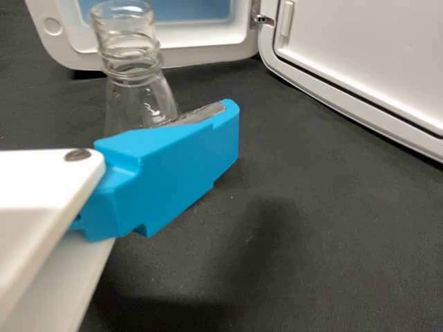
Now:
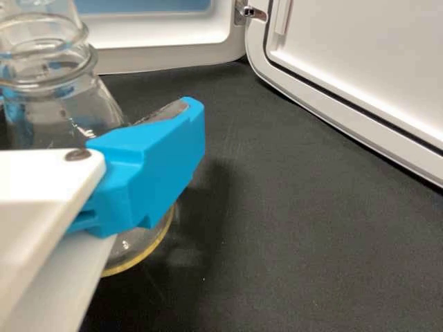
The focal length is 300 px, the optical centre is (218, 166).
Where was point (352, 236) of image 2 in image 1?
[334, 176]
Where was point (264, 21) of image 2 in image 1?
[273, 26]
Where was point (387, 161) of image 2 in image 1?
[366, 129]
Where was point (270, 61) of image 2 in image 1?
[278, 56]
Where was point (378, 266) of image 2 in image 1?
[350, 193]
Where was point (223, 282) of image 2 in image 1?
[243, 200]
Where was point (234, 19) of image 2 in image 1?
[249, 24]
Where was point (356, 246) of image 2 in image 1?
[336, 181]
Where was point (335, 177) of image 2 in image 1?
[325, 139]
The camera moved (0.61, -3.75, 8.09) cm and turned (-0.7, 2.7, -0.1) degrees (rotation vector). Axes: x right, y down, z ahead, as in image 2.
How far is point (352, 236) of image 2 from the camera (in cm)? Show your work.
Match in image 1: (334, 176)
Lens distortion: small
With the camera's turn undone = (334, 176) rotated by (0.7, -2.7, 0.1) degrees = (318, 172)
Disparity in y = 172 - 236 = -64 px
Pixels from centre = 172 - 166 = 6 px
Depth = (focal length · move down - pixels from centre · move ahead) / disparity = (300 · (-3.75) - 6 · 8.09) / (-64) = (-1125 - 48.54) / (-64) = -1173.54 / (-64) = 18.3 cm
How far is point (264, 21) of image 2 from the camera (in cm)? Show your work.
Match in image 1: (273, 26)
Lens distortion: small
With the camera's turn undone = (273, 26) rotated by (0.7, -2.7, 0.1) degrees = (259, 23)
Disparity in x = 259 - 264 = -5 px, too small to triangulate
Depth ≈ 26.2 cm
